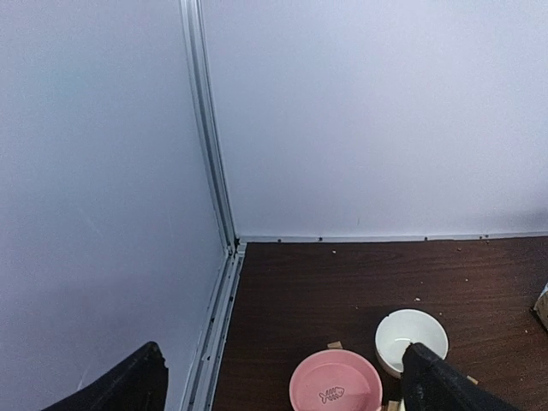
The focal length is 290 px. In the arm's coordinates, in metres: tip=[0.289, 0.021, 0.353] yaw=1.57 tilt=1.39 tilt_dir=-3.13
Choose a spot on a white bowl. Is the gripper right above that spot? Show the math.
White bowl: at (406, 327)
Where the gripper would land: below the image
Error right in the image ≈ 0.179 m
Error up in the image ≈ 0.193 m
Image right, in the arm's axes = (cos(yaw), sin(yaw)) = (cos(1.57), sin(1.57)) = (0.001, 1.000)
Image up, in the arm's axes = (-sin(yaw), cos(yaw)) = (-1.000, 0.001)
Move = error right · image right + error up · image up = 0.179 · (0.001, 1.000) + 0.193 · (-1.000, 0.001) = (-0.193, 0.179) m
Goal = tip + move = (0.289, 0.021) + (-0.193, 0.179) = (0.096, 0.200) m
Distance to move = √((-0.193)² + 0.179²) = 0.263 m
Lined up (within 0.02 m)? 0.263 ≥ 0.02, so no
